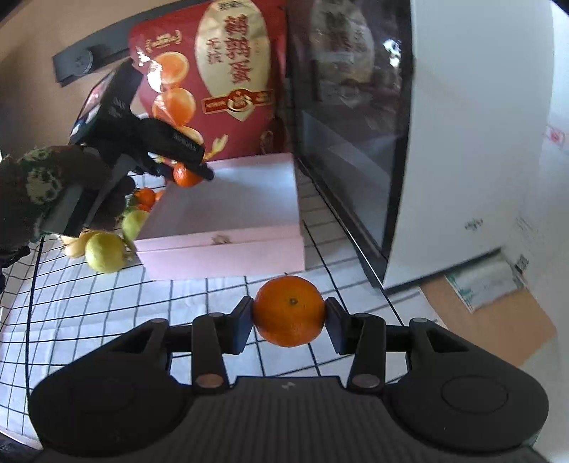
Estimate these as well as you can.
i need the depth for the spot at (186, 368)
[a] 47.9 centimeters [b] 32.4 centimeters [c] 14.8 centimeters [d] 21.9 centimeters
d

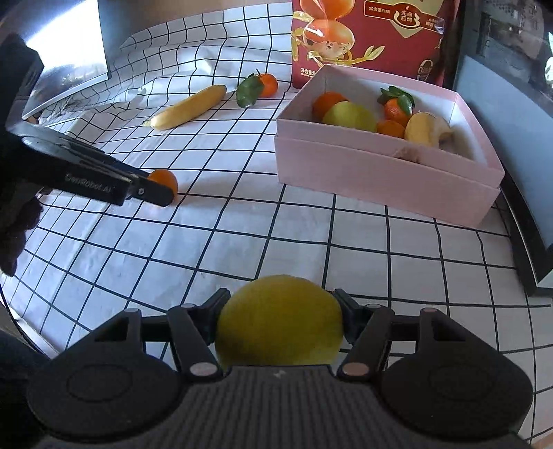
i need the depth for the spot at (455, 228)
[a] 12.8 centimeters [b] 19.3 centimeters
b

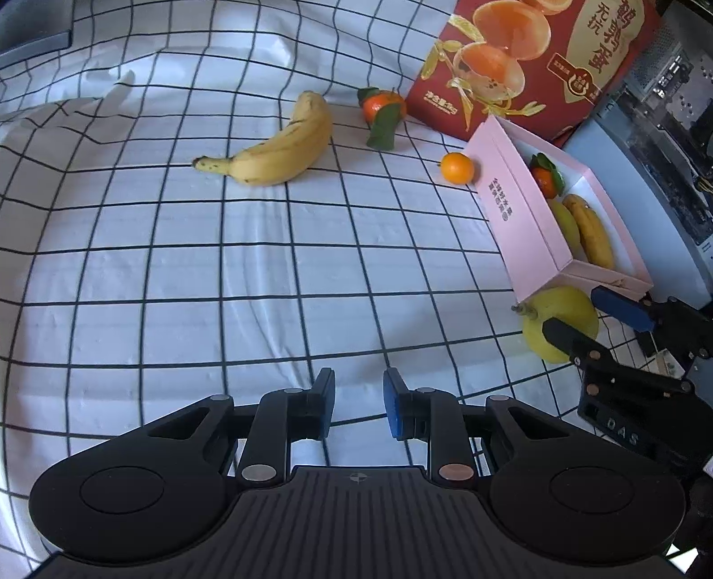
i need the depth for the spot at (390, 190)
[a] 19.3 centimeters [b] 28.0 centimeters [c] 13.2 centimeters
b

